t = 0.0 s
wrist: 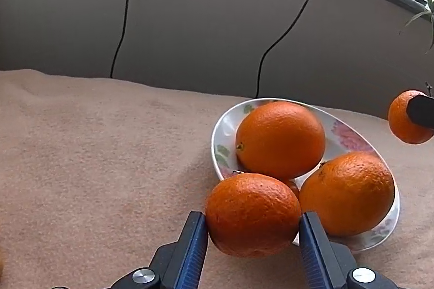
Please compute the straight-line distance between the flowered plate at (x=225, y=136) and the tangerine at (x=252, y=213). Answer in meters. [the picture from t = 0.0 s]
0.146 m
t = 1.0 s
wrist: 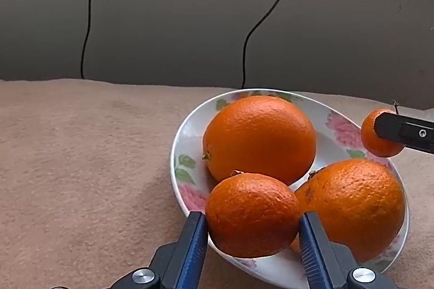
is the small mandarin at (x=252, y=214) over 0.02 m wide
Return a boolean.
True
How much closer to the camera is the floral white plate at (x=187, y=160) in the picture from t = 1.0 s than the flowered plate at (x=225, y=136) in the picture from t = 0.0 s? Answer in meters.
0.060 m
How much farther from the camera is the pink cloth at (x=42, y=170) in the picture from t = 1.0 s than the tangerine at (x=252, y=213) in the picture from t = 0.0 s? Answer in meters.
0.065 m
